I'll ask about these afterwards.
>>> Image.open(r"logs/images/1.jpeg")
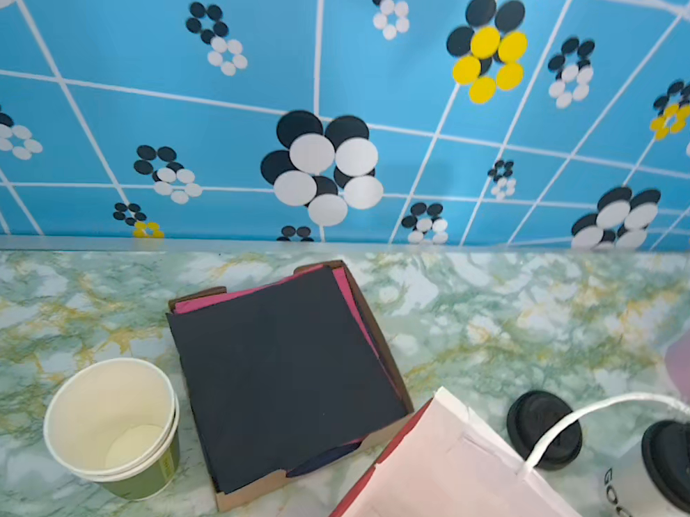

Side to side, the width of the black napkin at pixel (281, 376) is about 19.8 cm.
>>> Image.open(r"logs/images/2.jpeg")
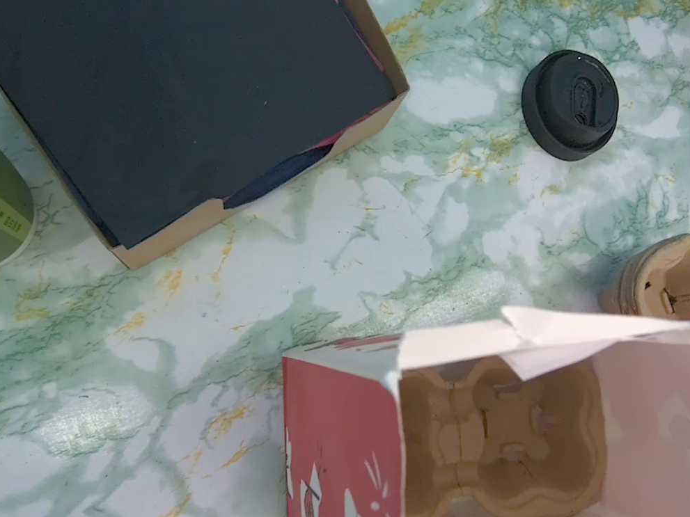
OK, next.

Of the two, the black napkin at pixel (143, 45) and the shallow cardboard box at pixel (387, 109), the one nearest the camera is the black napkin.
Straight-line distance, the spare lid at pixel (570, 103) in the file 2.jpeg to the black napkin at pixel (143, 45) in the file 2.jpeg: 32.6 cm.
